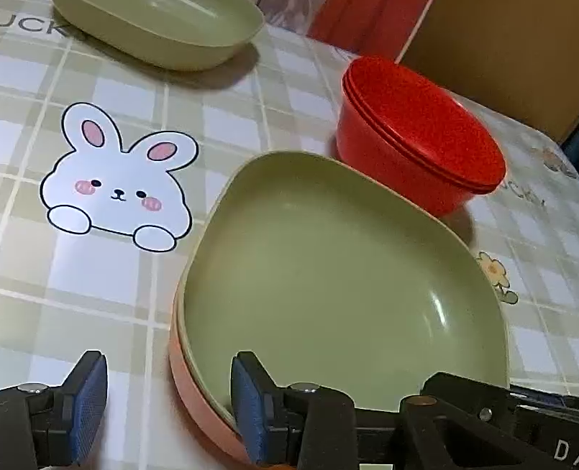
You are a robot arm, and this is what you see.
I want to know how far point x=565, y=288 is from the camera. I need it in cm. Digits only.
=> 38.9
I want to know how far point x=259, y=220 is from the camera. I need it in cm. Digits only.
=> 23.1
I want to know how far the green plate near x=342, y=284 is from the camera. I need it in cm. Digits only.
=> 23.8
